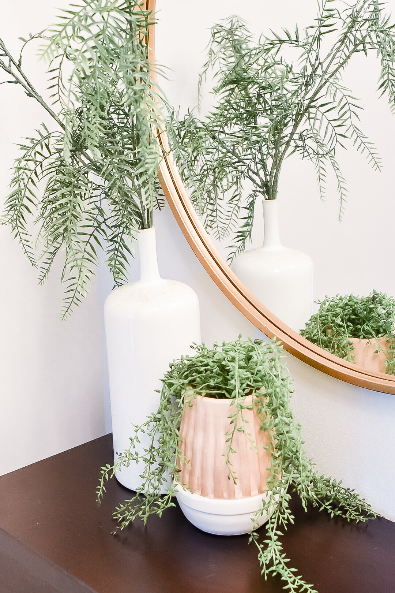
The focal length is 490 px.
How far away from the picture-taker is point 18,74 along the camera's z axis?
894 mm

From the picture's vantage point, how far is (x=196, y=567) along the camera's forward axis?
60 cm

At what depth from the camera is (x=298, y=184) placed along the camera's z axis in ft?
2.25

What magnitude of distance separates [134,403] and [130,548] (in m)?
0.19

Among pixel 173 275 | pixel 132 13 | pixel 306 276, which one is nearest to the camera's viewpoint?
pixel 132 13

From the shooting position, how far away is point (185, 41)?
801mm

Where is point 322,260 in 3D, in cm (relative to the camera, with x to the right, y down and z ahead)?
(17, -5, 67)

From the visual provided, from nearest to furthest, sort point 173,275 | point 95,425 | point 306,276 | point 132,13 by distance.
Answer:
point 132,13 < point 306,276 < point 173,275 < point 95,425

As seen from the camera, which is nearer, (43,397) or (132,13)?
(132,13)

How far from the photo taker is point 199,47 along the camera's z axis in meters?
0.79

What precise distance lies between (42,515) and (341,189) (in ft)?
2.06

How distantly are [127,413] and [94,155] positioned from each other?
0.38m

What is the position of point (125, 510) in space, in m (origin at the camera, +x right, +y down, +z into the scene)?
(-0.11, 0.32, 0.73)

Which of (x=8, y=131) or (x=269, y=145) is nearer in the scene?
(x=269, y=145)

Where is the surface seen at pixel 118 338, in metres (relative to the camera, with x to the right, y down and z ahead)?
(-0.12, 0.06, 0.73)

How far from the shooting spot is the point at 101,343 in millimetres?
1118

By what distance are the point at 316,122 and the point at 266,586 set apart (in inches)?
23.1

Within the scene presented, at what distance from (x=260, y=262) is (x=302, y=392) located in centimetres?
21

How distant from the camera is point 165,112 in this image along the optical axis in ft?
2.74

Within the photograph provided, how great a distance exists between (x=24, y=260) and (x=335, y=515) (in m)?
0.70

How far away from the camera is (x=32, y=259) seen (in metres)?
0.94

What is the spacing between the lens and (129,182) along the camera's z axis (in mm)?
845

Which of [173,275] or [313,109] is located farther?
[173,275]
